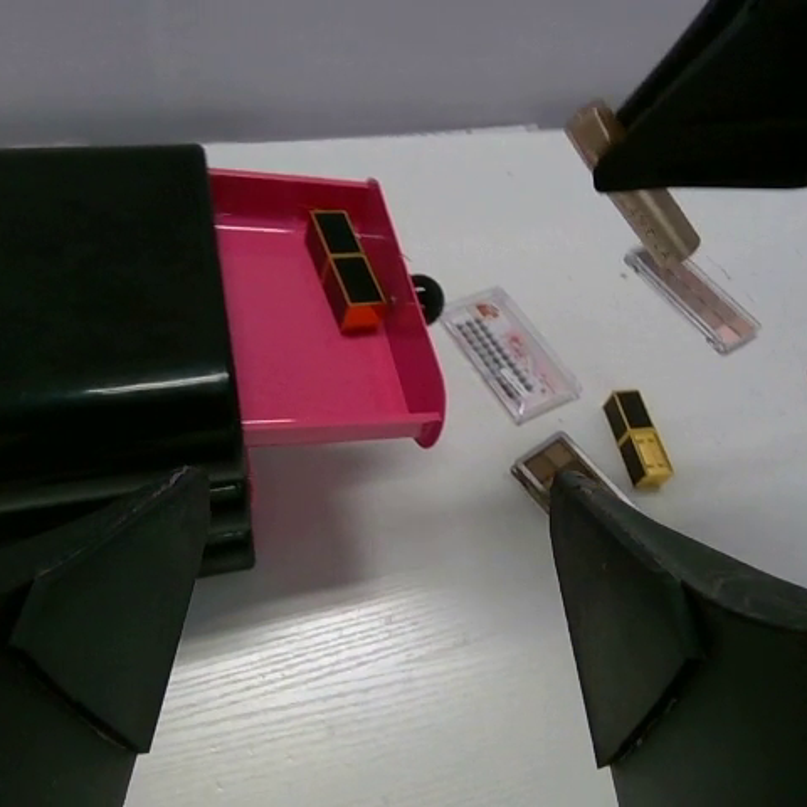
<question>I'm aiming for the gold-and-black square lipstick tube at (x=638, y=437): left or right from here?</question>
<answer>Right</answer>
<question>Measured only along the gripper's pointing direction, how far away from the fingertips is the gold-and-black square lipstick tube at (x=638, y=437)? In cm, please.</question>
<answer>21.0 centimetres</answer>
